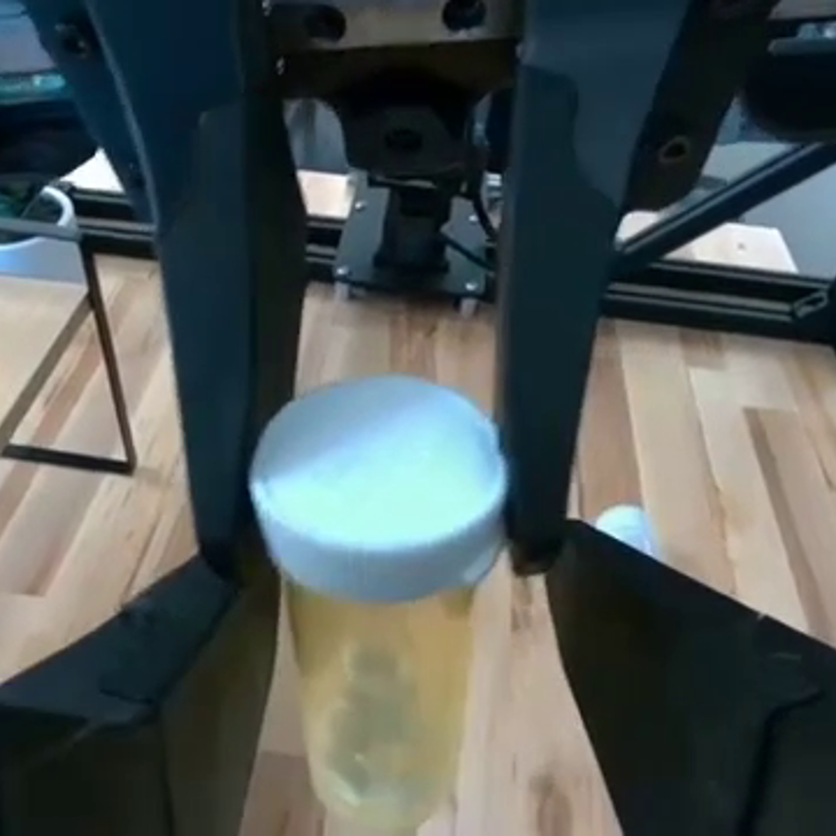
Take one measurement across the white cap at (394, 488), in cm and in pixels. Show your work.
Physical size ~ 3.1 cm
Edge pixels: (251, 488), (505, 488)
Apparent size = 505 - 251 = 254 px
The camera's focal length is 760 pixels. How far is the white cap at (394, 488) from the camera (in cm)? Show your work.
Distance = focal length * physical size / apparent size = 760 * 3.1 / 254 = 9.3 cm
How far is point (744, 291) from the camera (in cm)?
64.6
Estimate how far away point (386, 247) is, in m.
0.64
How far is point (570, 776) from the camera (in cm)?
37.9
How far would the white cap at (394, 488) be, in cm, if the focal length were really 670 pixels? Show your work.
Distance = focal length * physical size / apparent size = 670 * 3.1 / 254 = 8.2 cm
